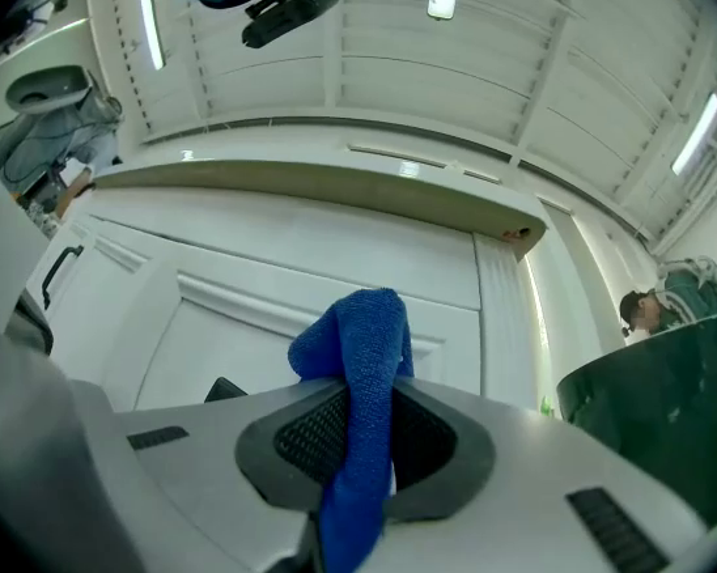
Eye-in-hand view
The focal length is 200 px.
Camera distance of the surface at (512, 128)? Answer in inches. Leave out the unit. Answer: 52.0
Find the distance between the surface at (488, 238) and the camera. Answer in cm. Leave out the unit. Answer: 18.5
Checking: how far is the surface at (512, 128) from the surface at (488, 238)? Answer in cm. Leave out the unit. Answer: 236.9
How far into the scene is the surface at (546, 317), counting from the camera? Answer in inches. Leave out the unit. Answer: 31.7
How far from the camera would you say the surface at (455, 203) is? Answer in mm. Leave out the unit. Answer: 172
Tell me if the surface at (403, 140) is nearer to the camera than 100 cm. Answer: No
